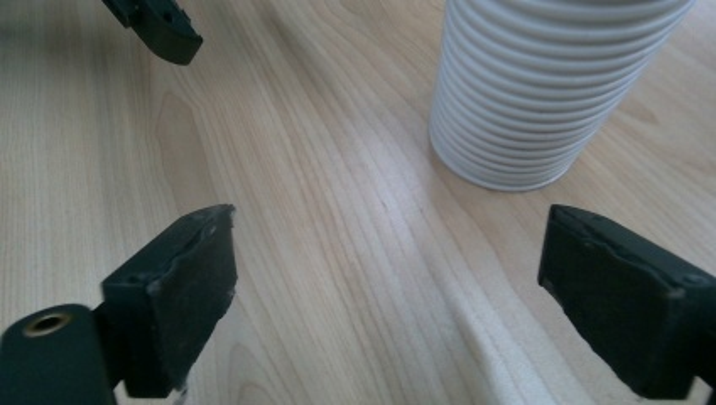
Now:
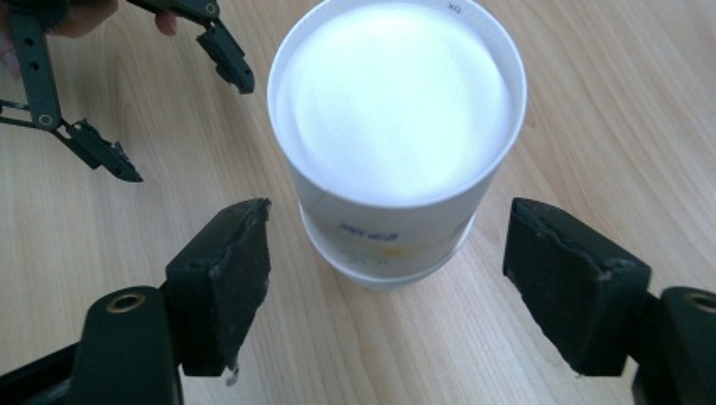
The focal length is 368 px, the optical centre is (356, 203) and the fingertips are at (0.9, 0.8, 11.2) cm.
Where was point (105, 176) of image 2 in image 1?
[119, 107]
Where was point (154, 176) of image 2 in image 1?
[184, 99]
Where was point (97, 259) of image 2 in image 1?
[98, 195]
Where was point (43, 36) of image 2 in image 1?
out of view
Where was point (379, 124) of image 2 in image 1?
out of view
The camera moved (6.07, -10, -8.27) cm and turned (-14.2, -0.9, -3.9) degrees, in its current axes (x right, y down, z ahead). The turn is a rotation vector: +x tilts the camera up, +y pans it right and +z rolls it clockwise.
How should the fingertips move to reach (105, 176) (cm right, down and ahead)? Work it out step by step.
Same point in image 1: (119, 107)
Lens distortion: small
Without the rotation = (119, 107) rotated by (14.2, 0.9, 3.9) degrees = (113, -16)
Disparity in y = -16 - 176 = -192 px
Pixels from centre = -16 - 203 = -219 px
Depth = (focal length * move down - pixels from centre * move ahead) / disparity = (368 * (-10) - (-219) * (-8.27)) / (-192) = (-3680 - 1811.13) / (-192) = -5491.13 / (-192) = 28.6 cm
Right of the camera ~ -19.7 cm
Down from the camera ~ -2.1 cm
From the fingertips = (right, down, depth) - fingertips = (-19.7, -2.1, 28.6) - (0.9, 0.8, 11.2) = (-20.6, -2.9, 17.4) cm
Between the fingers? no
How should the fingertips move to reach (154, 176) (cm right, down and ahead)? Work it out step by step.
Same point in image 1: (184, 99)
Lens distortion: small
Without the rotation = (184, 99) rotated by (14.2, 0.9, 3.9) degrees = (183, -21)
Disparity in y = -21 - 176 = -197 px
Pixels from centre = -21 - 203 = -224 px
Depth = (focal length * move down - pixels from centre * move ahead) / disparity = (368 * (-10) - (-224) * (-8.27)) / (-197) = (-3680 - 1852.48) / (-197) = -5532.48 / (-197) = 28.1 cm
Right of the camera = (x - centre x) * depth / focal length = (154 - 356) * 28.1 / 368 = -15.4 cm
Down from the camera = (y - centre y) * depth / focal length = (176 - 203) * 28.1 / 368 = -2.1 cm
From the fingertips = (right, down, depth) - fingertips = (-15.4, -2.1, 28.1) - (0.9, 0.8, 11.2) = (-16.3, -2.9, 16.9) cm
Between the fingers? no
